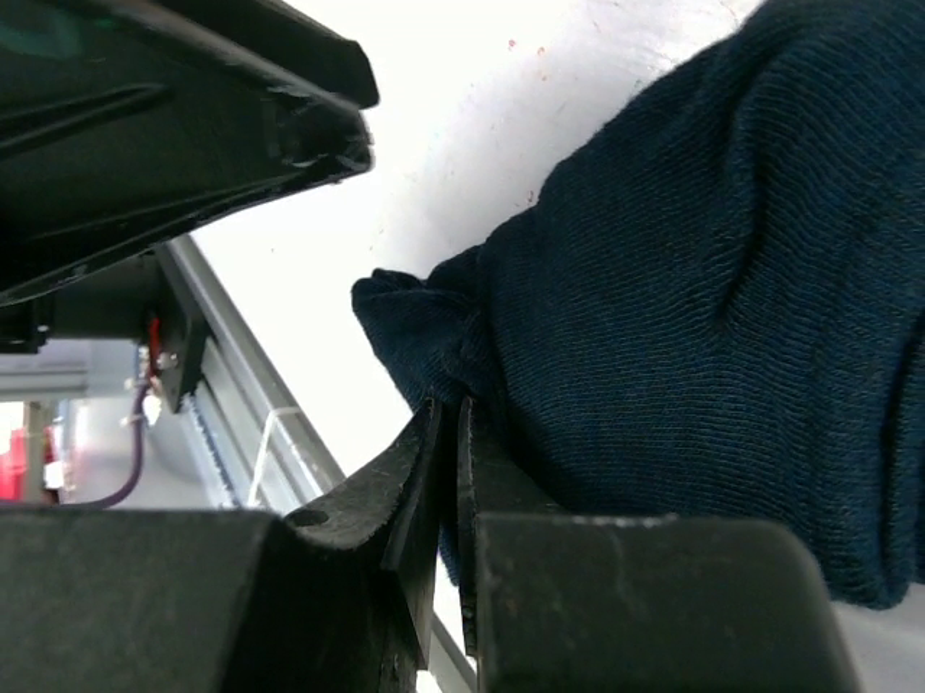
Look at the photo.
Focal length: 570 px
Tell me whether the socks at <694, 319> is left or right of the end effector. Right
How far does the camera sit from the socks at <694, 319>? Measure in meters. Approximately 0.095 m
